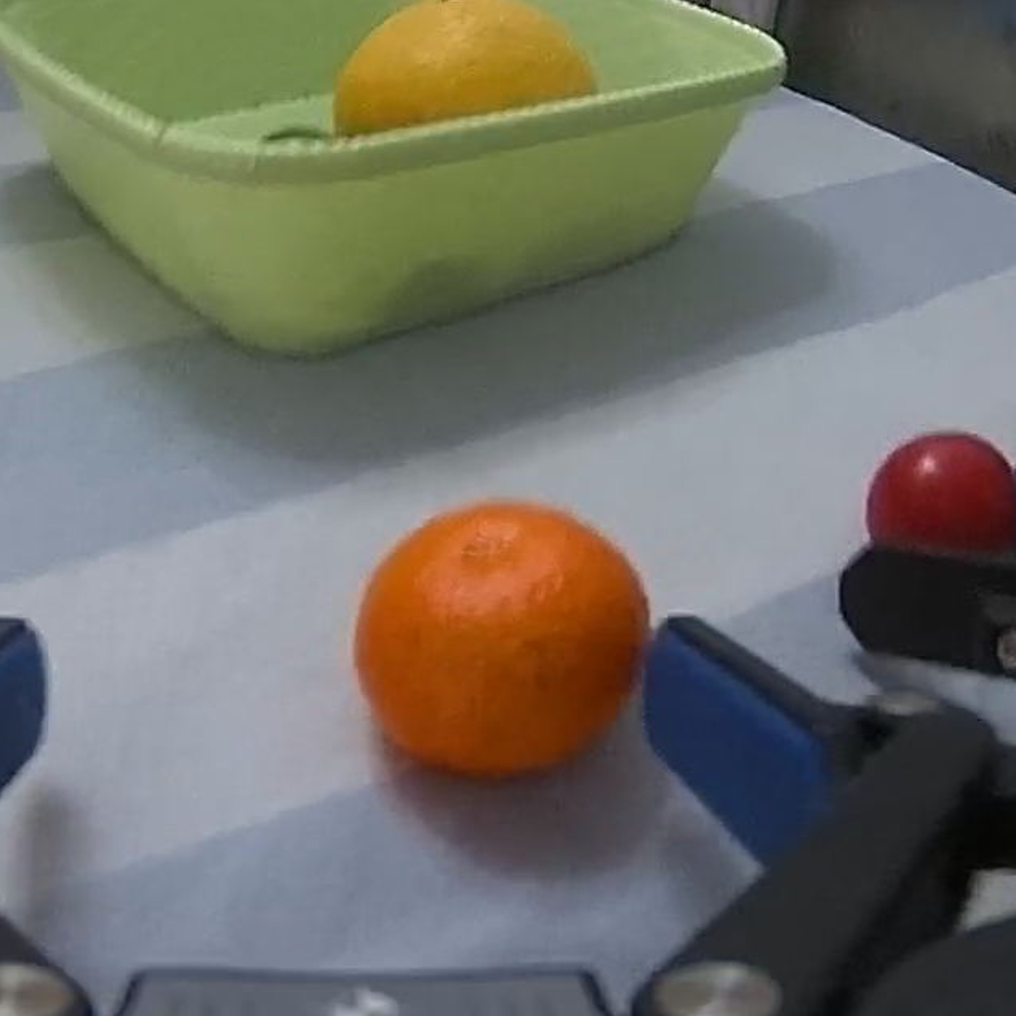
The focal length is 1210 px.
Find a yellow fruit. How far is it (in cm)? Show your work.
Location: (471, 47)
Opposite edges: (341, 70), (566, 33)
Size in the image = sqrt((566 - 341)^2 + (70 - 33)^2) = 228 px
Physical size ≈ 5.4 cm
Distance from the camera = focal length * physical size / size in the image = 1210 * 5.4 / 228 = 28.7 cm
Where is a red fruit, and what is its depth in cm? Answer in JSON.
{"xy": [937, 491], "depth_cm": 18.8}
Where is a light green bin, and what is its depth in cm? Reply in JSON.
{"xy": [192, 47], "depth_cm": 36.3}
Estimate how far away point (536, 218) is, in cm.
25.9
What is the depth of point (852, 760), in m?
0.098
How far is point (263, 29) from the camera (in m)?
0.374
